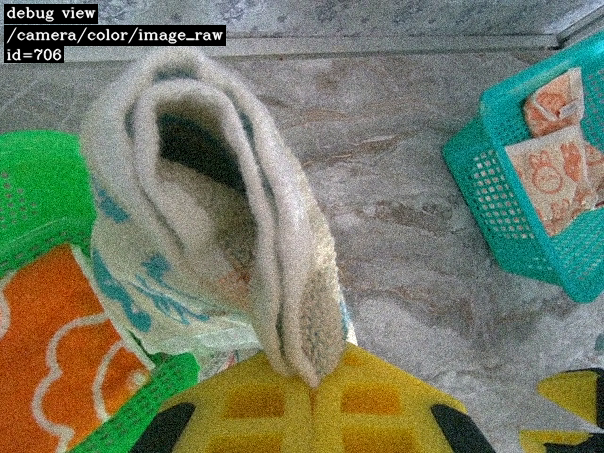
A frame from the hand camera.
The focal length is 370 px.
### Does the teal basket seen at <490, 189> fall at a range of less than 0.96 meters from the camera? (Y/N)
Y

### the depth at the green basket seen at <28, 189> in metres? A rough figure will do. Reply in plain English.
About 0.26 meters.

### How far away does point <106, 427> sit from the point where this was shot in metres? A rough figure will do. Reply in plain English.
Maybe 0.30 meters.

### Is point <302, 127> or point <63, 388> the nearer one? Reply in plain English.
Should be point <63, 388>.

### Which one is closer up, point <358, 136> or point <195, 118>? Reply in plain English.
Point <195, 118>, I think.

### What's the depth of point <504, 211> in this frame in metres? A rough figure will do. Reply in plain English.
0.43 meters.

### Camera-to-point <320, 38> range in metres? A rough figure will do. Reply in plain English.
Point <320, 38> sits about 0.45 meters away.

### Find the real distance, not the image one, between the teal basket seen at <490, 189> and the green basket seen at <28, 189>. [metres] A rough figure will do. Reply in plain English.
The distance is about 0.45 meters.

